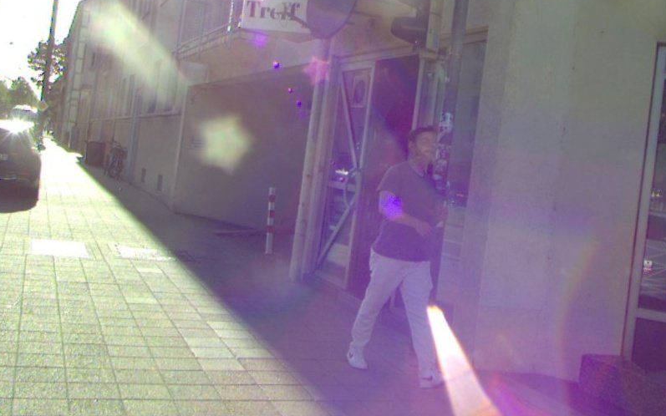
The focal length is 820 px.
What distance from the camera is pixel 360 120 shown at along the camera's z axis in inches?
392

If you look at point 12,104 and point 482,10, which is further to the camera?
point 12,104

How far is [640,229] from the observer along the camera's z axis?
6.42 metres

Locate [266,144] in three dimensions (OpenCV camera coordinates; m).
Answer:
(-1.47, -1.35, 18.00)

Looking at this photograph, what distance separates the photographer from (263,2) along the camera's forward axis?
825cm

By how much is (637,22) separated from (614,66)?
363 mm

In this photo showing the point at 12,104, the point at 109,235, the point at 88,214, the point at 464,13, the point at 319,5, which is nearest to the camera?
the point at 464,13

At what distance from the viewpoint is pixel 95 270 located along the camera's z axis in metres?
9.09

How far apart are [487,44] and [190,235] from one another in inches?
321

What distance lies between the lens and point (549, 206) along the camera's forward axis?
6645 mm

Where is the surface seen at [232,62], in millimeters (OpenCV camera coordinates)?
(-1734, -2425, 14056)

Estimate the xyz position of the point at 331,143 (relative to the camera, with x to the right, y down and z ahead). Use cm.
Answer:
(-3, -75, 978)

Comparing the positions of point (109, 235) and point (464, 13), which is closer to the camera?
point (464, 13)

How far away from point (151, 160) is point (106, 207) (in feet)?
14.7

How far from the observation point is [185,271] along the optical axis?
9.70 metres

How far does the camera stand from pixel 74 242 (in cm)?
1122

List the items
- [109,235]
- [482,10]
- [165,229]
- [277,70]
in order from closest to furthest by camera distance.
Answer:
[482,10] → [277,70] → [109,235] → [165,229]

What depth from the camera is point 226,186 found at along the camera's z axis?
17.7 m

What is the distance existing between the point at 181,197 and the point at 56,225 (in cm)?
467

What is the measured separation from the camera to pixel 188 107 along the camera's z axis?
17327 millimetres

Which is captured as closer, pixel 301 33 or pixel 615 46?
pixel 615 46

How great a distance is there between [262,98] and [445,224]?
40.9 ft

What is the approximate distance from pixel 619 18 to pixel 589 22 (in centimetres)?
23
